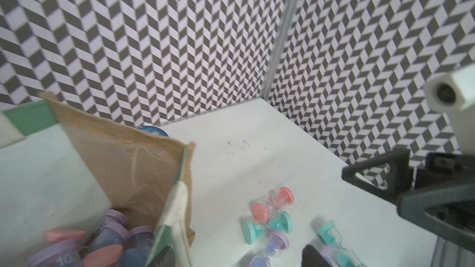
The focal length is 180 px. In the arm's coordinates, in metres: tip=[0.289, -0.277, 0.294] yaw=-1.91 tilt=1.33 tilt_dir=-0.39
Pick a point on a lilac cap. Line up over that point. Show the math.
Lilac cap: at (38, 259)
Going straight down, the gripper lands: below the picture
Error right in the picture ≈ -0.182 m
Error up in the picture ≈ 0.035 m
Picture right, in the arm's axes = (cos(yaw), sin(yaw)) = (cos(-1.91), sin(-1.91)) = (-0.333, -0.943)
Picture up, in the arm's axes = (-sin(yaw), cos(yaw)) = (0.943, -0.333)
Move = error right · picture right + error up · picture up = -0.182 · (-0.333, -0.943) + 0.035 · (0.943, -0.333) = (0.094, 0.160) m
New position = tip + move = (0.289, -0.277) + (0.094, 0.160) = (0.383, -0.117) m
Distance to move = √(0.094² + 0.160²) = 0.186 m
Already lined up (within 0.02 m)? 0.186 ≥ 0.02, so no
